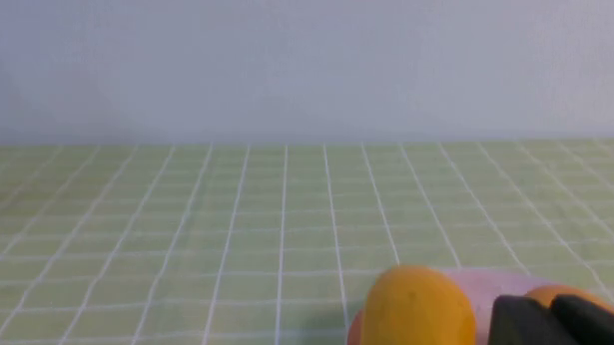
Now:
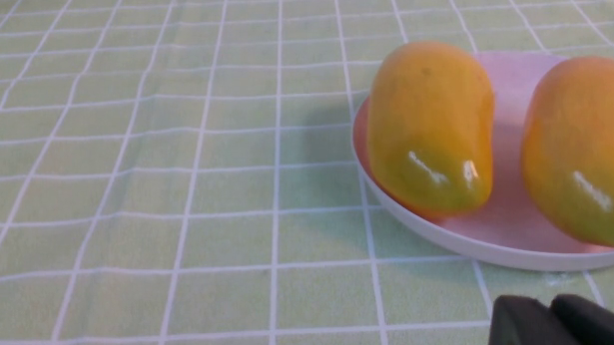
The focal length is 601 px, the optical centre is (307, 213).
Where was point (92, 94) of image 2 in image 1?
[106, 296]
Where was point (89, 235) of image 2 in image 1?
out of view
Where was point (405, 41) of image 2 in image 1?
[395, 253]
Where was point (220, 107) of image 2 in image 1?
[224, 311]
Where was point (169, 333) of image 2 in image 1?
out of view
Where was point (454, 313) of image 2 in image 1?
out of view
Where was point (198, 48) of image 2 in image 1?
[207, 254]
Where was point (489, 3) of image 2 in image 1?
[469, 220]
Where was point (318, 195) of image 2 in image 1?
out of view
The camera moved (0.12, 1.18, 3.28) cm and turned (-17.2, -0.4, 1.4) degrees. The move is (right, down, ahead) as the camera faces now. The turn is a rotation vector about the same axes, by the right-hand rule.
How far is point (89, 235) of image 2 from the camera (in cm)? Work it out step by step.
Match in image 1: out of view, so can't triangulate
Estimated depth ≈ 31.4 cm
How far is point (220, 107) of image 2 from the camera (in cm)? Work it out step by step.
Match in image 1: (224, 311)
Lens distortion: small
Corrected for the turn = (224, 311) rotated by (17.2, 0.4, -1.4) degrees = (229, 131)
Disparity in y = 131 - 107 = 24 px
Pixels from centre = 131 - 213 = -82 px
Depth = (focal length · move down - pixels from centre · move ahead) / disparity = (601 · 1.18 - (-82) · 3.28) / 24 = (709.18 - (-268.96)) / 24 = 978.14 / 24 = 40.8 cm
